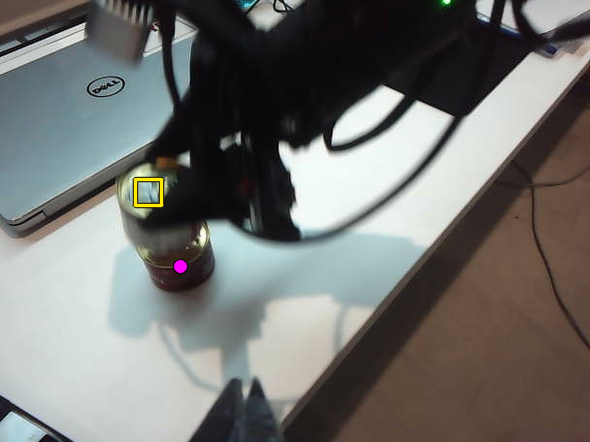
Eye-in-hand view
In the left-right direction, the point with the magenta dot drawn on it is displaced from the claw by 0.069 metres to the left.
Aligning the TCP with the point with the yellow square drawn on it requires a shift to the left.
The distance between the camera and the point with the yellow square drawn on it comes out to 0.273 metres.
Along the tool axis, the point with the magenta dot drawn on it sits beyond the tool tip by 0.193 metres.
